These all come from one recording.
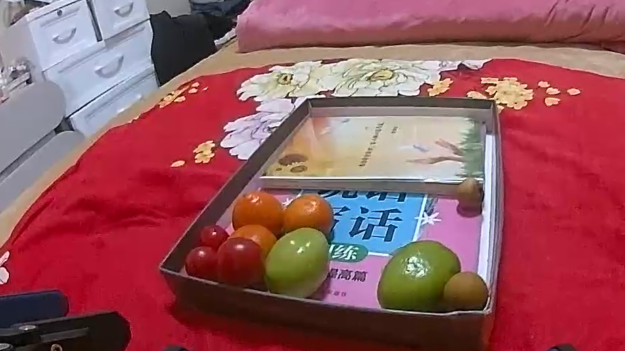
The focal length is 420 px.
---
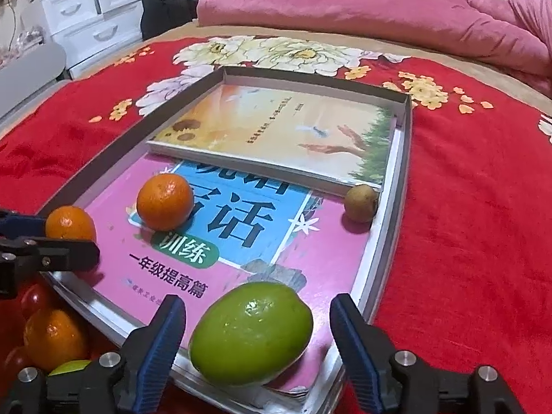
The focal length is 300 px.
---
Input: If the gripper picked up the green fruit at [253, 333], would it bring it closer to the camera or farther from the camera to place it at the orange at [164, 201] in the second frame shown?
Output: farther
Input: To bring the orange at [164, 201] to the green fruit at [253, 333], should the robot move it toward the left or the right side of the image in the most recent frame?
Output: right
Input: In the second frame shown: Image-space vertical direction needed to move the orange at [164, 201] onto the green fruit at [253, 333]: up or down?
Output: down
